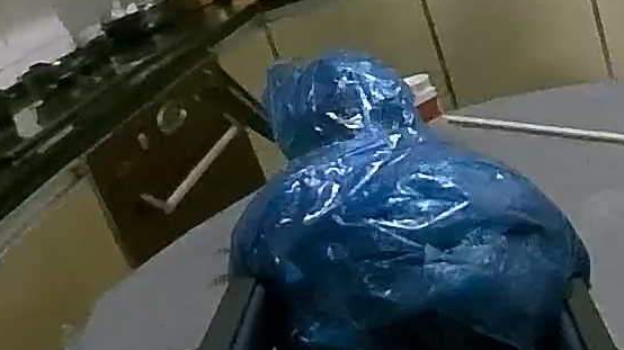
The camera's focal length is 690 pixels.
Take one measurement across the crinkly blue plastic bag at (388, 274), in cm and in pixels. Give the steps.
Actual size ≈ 5.6 cm
Edges: (232, 242), (560, 311)
Apparent size = √((560 − 232)² + (311 − 242)²) = 335 px
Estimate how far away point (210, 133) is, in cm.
132.9
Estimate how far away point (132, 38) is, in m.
1.930
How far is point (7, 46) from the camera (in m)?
1.561
